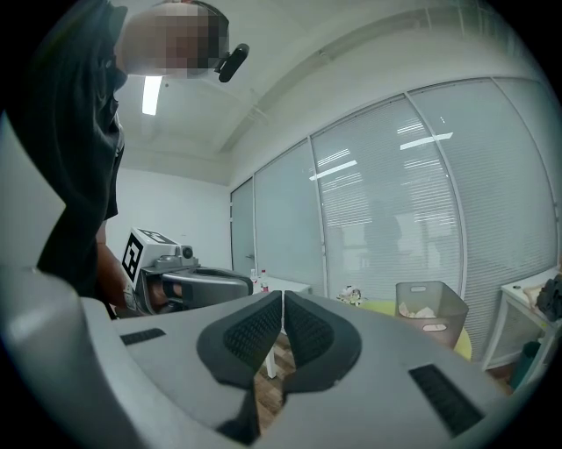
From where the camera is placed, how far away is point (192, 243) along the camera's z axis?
2.196m

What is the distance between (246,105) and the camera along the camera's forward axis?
5.624 feet

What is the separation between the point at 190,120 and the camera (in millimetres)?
1910

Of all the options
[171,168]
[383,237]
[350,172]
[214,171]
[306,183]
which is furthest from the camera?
[214,171]

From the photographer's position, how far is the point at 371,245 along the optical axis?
911 mm

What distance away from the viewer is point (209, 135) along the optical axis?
238.9 centimetres

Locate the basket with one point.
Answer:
(430,311)

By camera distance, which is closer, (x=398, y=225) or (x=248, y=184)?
(x=398, y=225)

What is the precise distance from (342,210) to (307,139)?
2.977ft

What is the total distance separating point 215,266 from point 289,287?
177.8cm

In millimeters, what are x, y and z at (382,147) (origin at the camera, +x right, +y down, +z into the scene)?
(830, -623, 840)

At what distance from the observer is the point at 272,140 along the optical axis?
1.810 meters

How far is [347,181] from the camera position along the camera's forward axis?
1.070 m

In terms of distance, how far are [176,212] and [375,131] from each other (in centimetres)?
307.4

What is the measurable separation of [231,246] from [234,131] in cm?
248.2

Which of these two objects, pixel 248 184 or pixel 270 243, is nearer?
pixel 270 243

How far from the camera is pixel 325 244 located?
1192 mm

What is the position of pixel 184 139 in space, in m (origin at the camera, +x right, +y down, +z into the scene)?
(-2.131, -1.865, 2.267)
